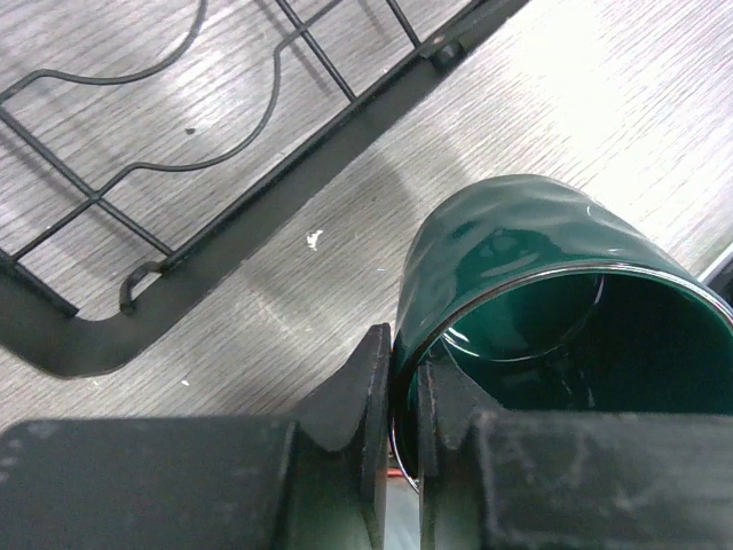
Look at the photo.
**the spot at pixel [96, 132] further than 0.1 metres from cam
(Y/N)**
Y

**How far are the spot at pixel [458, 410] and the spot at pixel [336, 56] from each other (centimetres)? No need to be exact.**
around 17 centimetres

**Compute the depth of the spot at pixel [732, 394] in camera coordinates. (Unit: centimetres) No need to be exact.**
around 11 centimetres

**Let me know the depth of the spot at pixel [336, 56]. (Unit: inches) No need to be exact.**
around 8 inches

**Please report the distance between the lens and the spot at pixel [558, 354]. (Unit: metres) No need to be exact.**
around 0.18 metres

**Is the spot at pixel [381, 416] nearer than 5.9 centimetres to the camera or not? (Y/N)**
N

